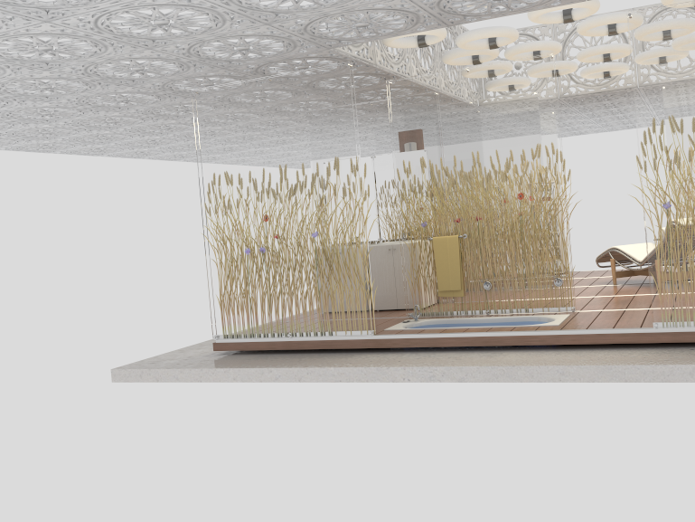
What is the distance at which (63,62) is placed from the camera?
7.38m

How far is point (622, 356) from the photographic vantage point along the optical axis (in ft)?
21.1

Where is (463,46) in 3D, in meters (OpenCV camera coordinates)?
(1.33, -2.47, 9.15)

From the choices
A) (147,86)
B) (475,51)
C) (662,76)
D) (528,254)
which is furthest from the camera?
(475,51)

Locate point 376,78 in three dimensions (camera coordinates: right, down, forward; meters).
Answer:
(0.35, -2.19, 9.54)

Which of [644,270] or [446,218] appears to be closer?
[446,218]

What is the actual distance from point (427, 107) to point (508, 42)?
4.79 ft

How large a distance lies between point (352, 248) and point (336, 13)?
2252 mm

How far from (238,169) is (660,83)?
404 cm

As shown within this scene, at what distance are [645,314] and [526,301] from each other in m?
1.22

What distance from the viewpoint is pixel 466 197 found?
8.45m

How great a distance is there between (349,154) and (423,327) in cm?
198

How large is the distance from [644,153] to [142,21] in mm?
4180

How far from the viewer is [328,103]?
765 cm

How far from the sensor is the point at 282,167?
7897mm

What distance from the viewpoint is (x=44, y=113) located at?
1000 cm

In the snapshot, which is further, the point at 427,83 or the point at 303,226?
the point at 427,83

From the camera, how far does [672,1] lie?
314 inches

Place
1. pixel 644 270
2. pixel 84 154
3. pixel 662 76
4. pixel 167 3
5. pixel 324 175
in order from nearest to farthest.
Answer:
pixel 167 3 → pixel 662 76 → pixel 324 175 → pixel 644 270 → pixel 84 154

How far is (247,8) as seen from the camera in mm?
6087

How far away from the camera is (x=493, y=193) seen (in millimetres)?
8332

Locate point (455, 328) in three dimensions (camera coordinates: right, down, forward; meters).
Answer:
(1.02, 0.64, 7.64)

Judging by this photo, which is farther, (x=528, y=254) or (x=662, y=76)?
(x=528, y=254)
